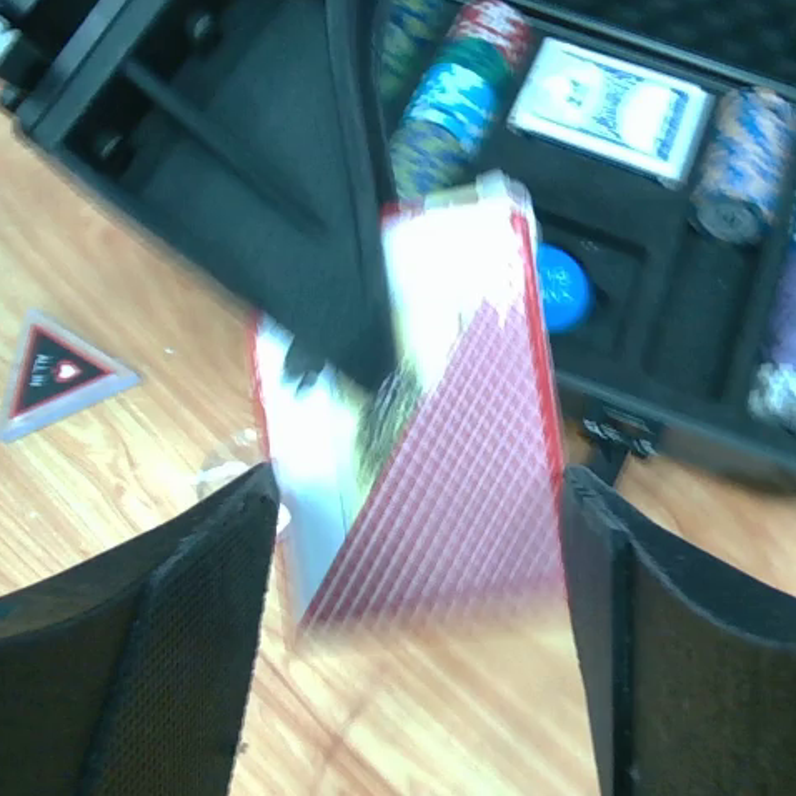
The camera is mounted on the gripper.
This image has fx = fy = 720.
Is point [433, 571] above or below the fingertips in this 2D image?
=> below
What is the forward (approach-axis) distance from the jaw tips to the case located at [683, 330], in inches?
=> 7.1 inches
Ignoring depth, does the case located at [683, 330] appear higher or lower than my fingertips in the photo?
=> higher
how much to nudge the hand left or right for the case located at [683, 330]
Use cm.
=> right 12.5 centimeters
